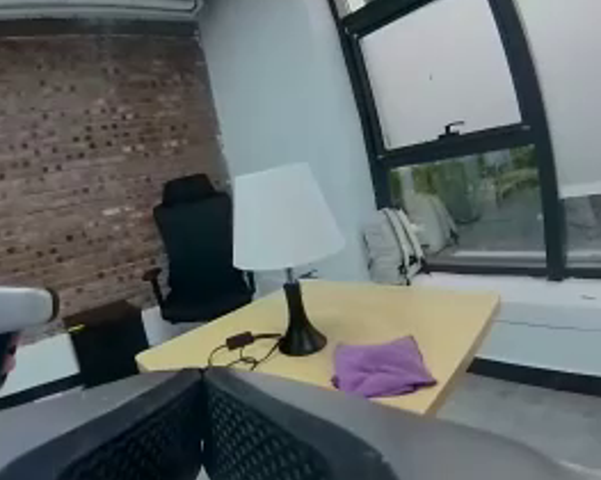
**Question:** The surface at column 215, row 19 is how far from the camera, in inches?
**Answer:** The depth is 90.5 in.

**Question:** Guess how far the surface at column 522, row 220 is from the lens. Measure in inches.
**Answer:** That's 67.4 in.

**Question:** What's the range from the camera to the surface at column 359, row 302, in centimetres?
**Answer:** That's 88.7 cm.

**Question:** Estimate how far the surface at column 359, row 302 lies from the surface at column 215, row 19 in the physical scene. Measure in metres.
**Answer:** It's about 2.454 m.

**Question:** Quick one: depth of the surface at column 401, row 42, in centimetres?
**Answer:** That's 176.0 cm.

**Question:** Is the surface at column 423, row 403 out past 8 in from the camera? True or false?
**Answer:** True

